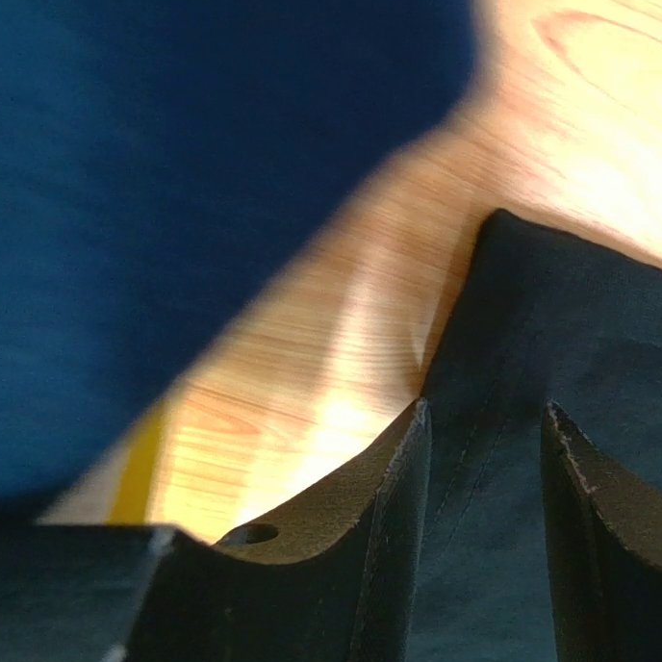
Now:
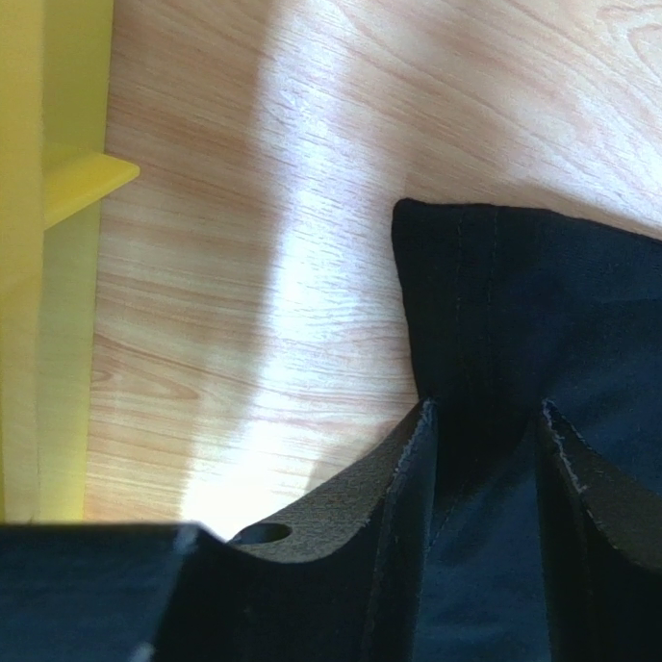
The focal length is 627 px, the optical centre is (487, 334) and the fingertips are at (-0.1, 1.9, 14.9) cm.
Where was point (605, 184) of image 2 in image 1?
out of view
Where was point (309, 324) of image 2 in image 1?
[372, 368]
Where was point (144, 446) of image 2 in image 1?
[202, 477]
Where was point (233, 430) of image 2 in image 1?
[287, 463]
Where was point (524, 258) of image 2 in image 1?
[596, 294]
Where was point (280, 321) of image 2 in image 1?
[345, 364]
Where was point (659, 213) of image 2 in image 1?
out of view
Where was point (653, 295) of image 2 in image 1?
out of view
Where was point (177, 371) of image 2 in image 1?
[241, 408]
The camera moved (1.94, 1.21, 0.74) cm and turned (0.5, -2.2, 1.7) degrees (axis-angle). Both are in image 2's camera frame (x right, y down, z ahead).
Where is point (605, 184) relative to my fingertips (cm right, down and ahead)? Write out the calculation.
Match in image 1: out of view, so can't triangulate
Depth ≈ 13.0 cm
Right of the camera = (x - centre x) · depth / focal length = (605 - 487) · 13.0 / 627 = 2.4 cm
Down from the camera = (y - centre y) · depth / focal length = (184 - 334) · 13.0 / 627 = -3.1 cm
Offset = (right, down, depth) - fingertips = (2.4, -3.1, 13.0) - (-0.1, 1.9, 14.9) = (2.5, -5.0, -1.9) cm
Between the fingers? no
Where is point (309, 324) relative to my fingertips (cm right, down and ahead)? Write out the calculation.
Match in image 1: (372, 368)
Lens distortion: small
With the camera's turn undone = (372, 368) rotated by (-0.5, 2.2, -1.7) degrees = (398, 376)
Disparity in x = 398 - 309 = 89 px
Pixels from centre = 398 - 487 = -89 px
Depth = (focal length · move right - pixels from centre · move ahead) / disparity = (627 · 1.94 - (-89) · 0.74) / 89 = (1216.38 - (-65.86)) / 89 = 1282.24 / 89 = 14.4 cm
Right of the camera = (x - centre x) · depth / focal length = (309 - 487) · 14.4 / 627 = -4.1 cm
Down from the camera = (y - centre y) · depth / focal length = (324 - 334) · 14.4 / 627 = -0.2 cm
Offset = (right, down, depth) - fingertips = (-4.1, -0.2, 14.4) - (-0.1, 1.9, 14.9) = (-4.0, -2.1, -0.5) cm
Between the fingers? maybe
